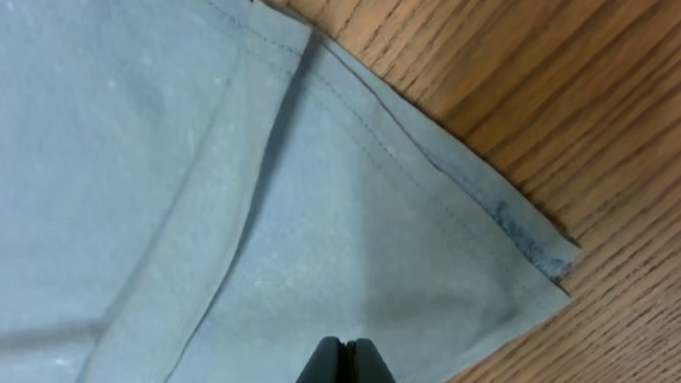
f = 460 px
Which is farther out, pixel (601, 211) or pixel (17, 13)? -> pixel (17, 13)
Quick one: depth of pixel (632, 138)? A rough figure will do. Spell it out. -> fifteen centimetres
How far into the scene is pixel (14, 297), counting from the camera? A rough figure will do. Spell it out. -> twenty-two centimetres
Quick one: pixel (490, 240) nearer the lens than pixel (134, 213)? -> yep
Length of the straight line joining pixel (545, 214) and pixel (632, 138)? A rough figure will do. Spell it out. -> four centimetres
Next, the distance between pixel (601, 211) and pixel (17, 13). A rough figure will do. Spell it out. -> twenty-three centimetres
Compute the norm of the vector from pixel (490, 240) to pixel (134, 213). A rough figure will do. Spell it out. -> fifteen centimetres
